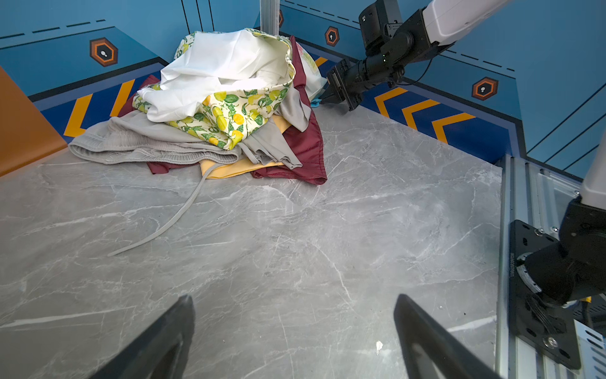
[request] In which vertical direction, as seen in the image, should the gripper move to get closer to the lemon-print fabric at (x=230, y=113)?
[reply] up
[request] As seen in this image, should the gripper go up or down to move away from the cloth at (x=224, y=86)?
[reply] down
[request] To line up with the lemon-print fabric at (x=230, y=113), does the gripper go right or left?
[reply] left
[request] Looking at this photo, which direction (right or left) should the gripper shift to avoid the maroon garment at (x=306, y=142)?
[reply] left
